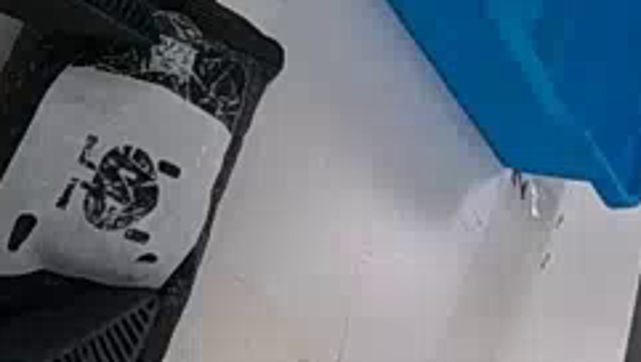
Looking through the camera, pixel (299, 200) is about 10.0 inches away.
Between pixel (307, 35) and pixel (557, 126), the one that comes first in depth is pixel (307, 35).
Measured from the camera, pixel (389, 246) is 11.4 inches away.
